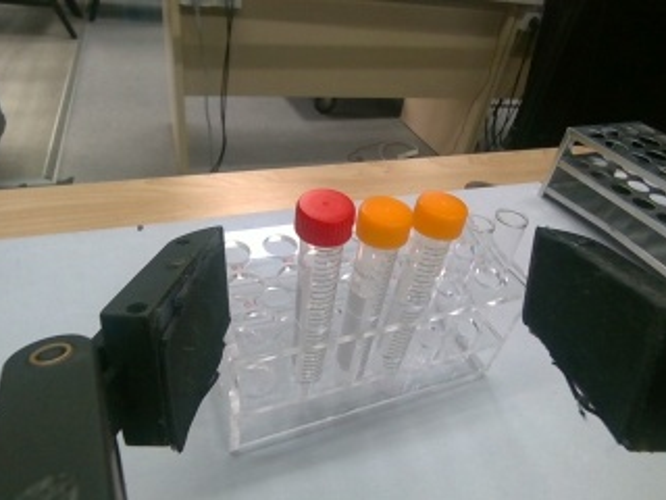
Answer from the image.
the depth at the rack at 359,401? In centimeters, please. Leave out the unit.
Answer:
23.8
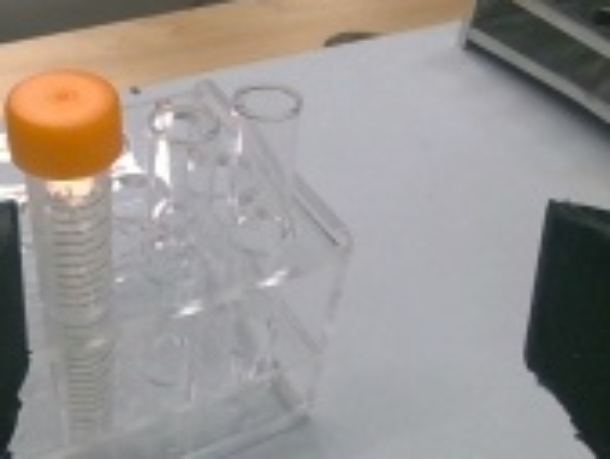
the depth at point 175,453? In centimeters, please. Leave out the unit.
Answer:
21.9
